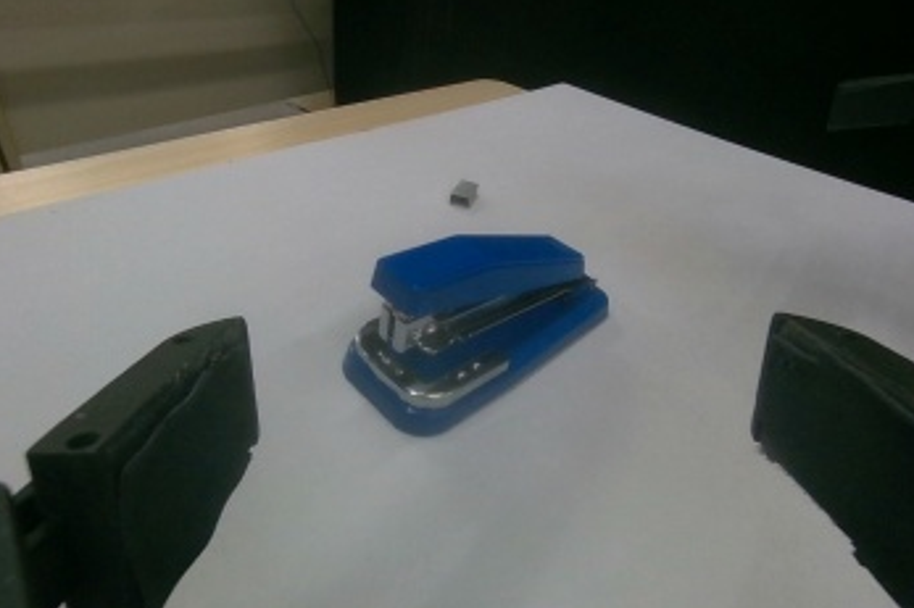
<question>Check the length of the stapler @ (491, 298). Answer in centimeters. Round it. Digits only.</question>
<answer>11</answer>
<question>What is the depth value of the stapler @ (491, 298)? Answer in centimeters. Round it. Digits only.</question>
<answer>23</answer>
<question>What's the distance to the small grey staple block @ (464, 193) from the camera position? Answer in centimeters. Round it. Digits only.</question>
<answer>37</answer>
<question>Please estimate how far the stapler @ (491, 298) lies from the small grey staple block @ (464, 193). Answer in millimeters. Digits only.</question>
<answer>158</answer>
